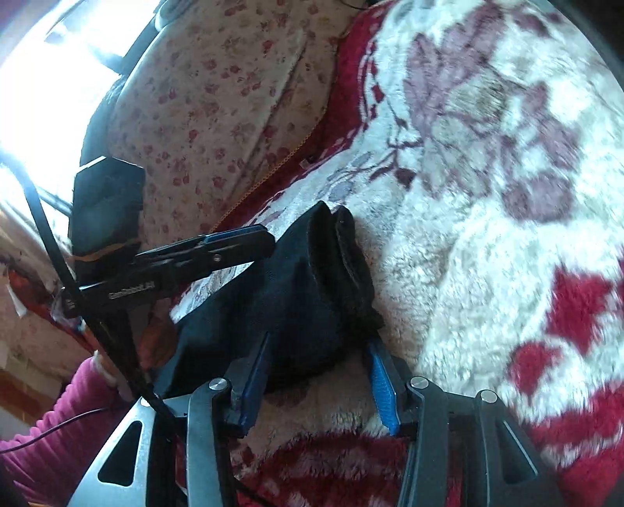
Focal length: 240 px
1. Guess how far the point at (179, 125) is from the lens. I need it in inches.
The depth is 16.0 in.
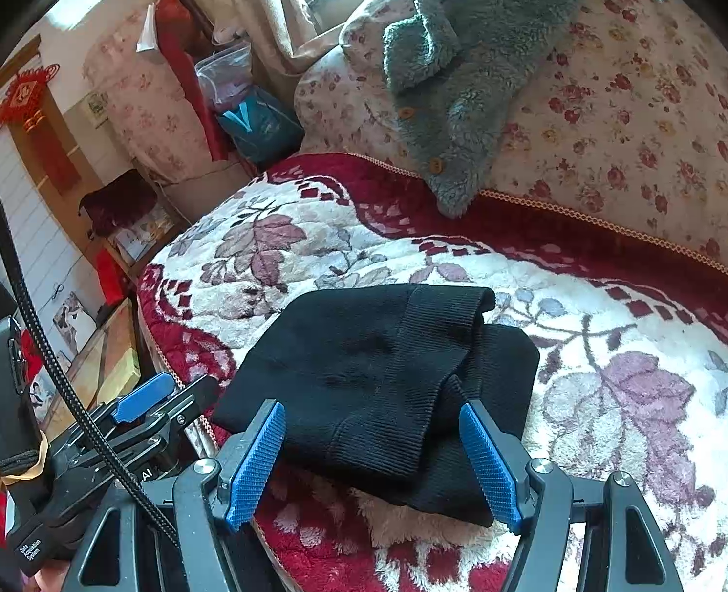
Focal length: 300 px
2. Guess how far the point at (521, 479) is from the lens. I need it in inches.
The depth is 2.4 in.
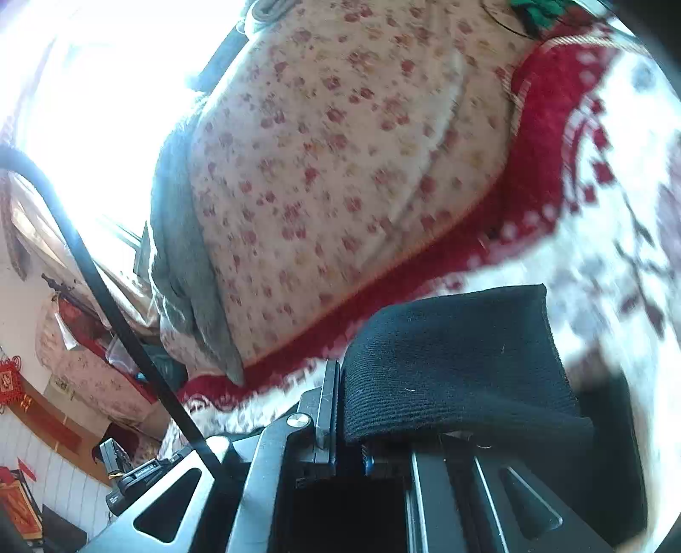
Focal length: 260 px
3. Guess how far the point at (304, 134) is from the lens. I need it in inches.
The depth is 15.1 in.
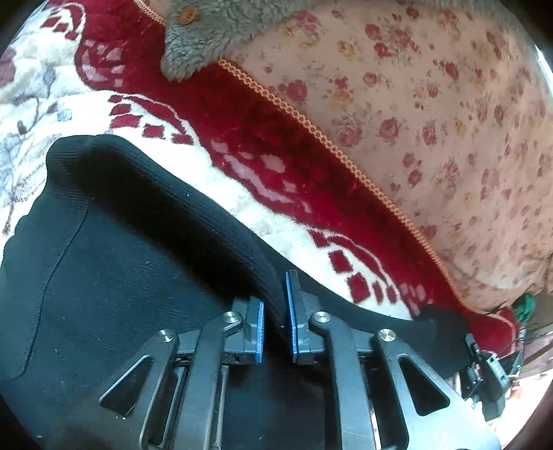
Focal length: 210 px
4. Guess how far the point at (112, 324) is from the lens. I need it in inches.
The depth is 3.1 in.
